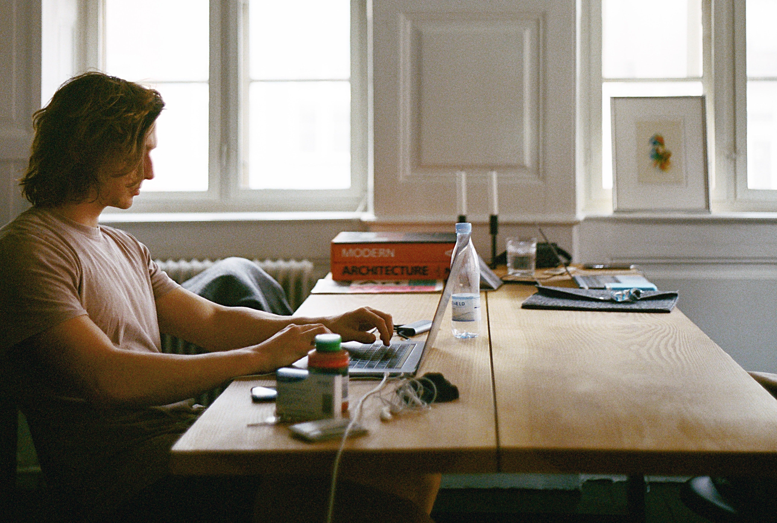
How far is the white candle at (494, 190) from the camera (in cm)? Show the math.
Edge pixels: (494, 170), (494, 214)
Actual size across the view ≈ 15.7 cm
Size in pixels = 214 - 170 = 44 px
Focal length ≈ 660 px
Distance from the camera = focal length × actual size / size in pixels = 660 × 15.7 / 44 = 235.5 cm
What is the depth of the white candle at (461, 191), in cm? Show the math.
Edge pixels: (460, 170), (462, 216)
Actual size across the view ≈ 16.7 cm
Size in pixels = √((462 - 460)² + (216 - 170)²) = 46 px
Distance from the camera = focal length × actual size / size in pixels = 660 × 16.7 / 46 = 239.6 cm
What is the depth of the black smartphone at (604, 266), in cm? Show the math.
Edge pixels: (581, 266), (634, 266)
Actual size across the view ≈ 18.1 cm
Size in pixels = 634 - 581 = 53 px
Distance from the camera = focal length × actual size / size in pixels = 660 × 18.1 / 53 = 225.4 cm
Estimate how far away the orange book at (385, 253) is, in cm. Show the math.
Edge pixels: (330, 256), (451, 256)
Actual size across the view ≈ 37.6 cm
Size in pixels = 451 - 330 = 121 px
Distance from the camera = focal length × actual size / size in pixels = 660 × 37.6 / 121 = 205.1 cm
